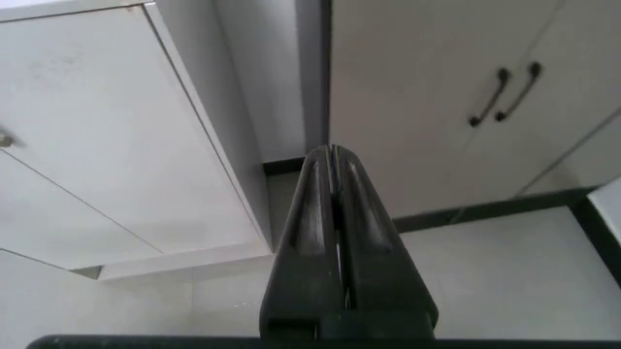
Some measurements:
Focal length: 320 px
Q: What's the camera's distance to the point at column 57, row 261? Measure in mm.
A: 882 mm
